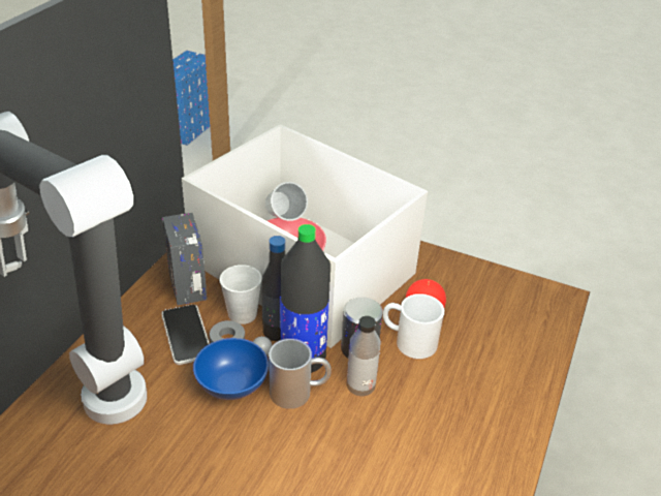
The phone at x=185, y=333 lies at roughly 148 centimeters from the camera.
Between the spot at x=207, y=265 and the mug at x=296, y=380, the greater distance from the camera belongs to the spot at x=207, y=265.
The bowl at x=230, y=368 lies at roughly 142 centimeters from the camera.
The distance from the camera to the bottle at x=306, y=293 is 129 centimeters.
The depth of the spot at x=313, y=214 minus the depth of the spot at x=255, y=370 comes out to 37 centimeters.
As for the spot at x=434, y=303 and the spot at x=435, y=230, the farther away is the spot at x=435, y=230.
The estimated depth of the spot at x=403, y=217 from the camera is 149 centimeters.
The distance from the camera to the spot at x=261, y=320 is 153 centimeters.
